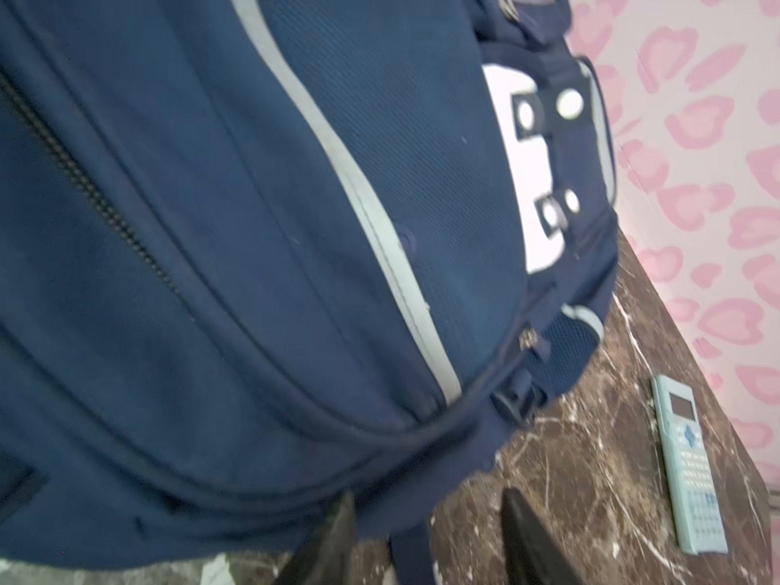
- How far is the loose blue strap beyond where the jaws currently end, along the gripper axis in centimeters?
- Approx. 3.7 centimetres.
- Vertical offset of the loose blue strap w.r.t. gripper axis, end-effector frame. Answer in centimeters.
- Down: 10.6 centimetres.
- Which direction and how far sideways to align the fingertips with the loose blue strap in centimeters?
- Left: 0.9 centimetres.
